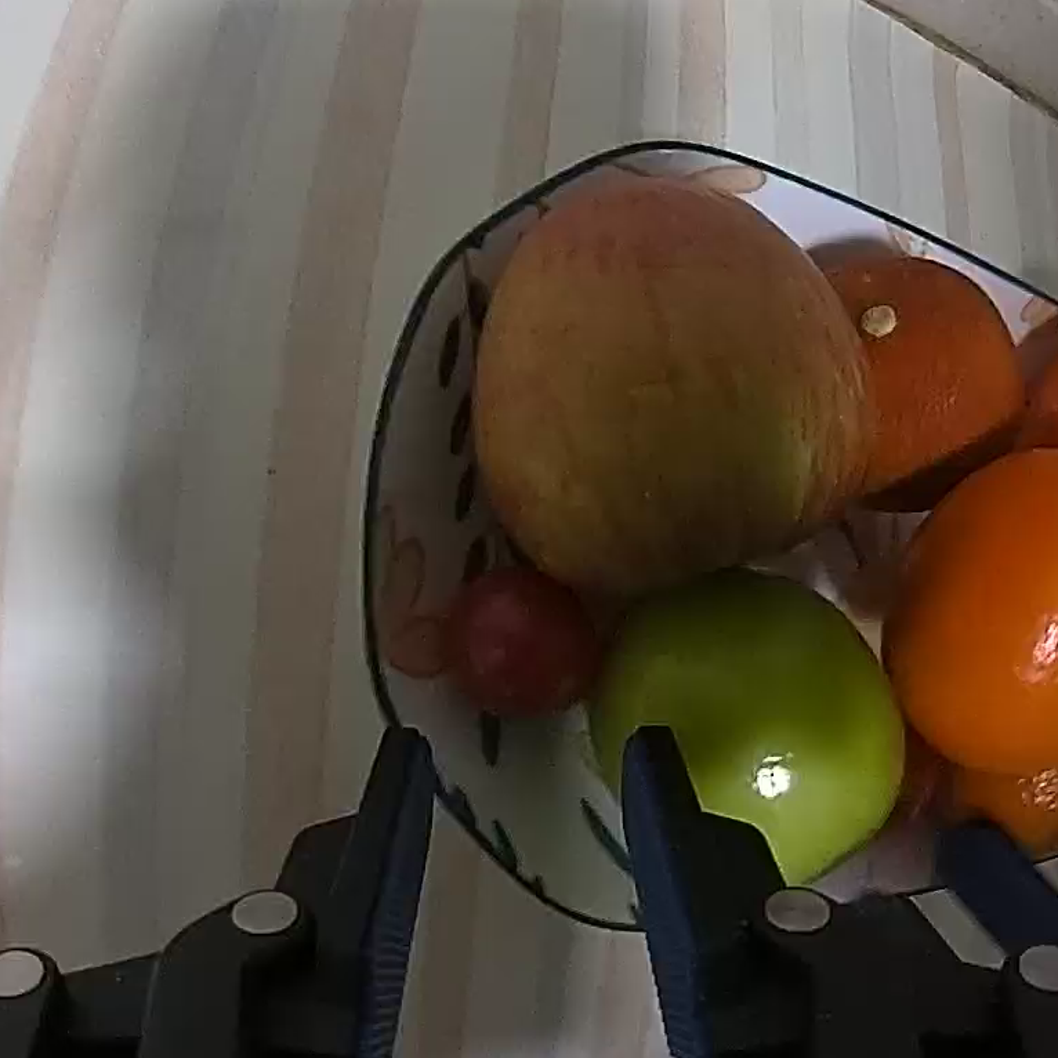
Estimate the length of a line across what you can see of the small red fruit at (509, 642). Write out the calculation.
Physical span: about 2.5 cm
Edges: (448, 642), (598, 642)
Span in the image = 598 - 448 = 150 px
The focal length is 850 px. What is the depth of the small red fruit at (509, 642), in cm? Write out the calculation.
Depth = focal length * physical span / span in the image = 850 * 2.5 / 150 = 14.2 cm
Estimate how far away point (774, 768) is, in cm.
12.4
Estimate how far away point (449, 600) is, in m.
0.144
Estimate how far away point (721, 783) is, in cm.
12.5
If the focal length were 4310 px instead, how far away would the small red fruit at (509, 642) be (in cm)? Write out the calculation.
Depth = focal length * physical span / span in the image = 4310 * 2.5 / 150 = 71.8 cm
